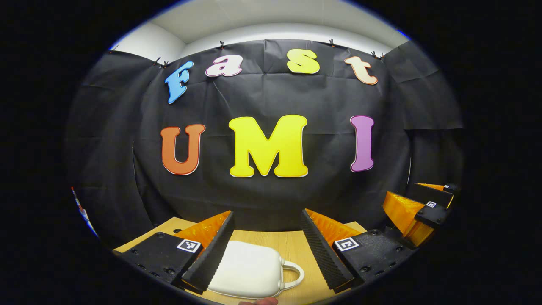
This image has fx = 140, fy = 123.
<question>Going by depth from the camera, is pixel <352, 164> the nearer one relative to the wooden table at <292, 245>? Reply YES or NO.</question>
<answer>NO</answer>
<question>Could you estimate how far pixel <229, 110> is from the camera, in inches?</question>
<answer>23.7 inches</answer>
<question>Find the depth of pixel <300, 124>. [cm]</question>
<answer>58.2 centimeters</answer>
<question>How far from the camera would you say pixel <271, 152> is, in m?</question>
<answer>0.581 meters</answer>
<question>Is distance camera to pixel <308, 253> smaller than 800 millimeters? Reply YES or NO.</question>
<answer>YES</answer>
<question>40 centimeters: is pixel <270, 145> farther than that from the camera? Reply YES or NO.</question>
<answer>YES</answer>
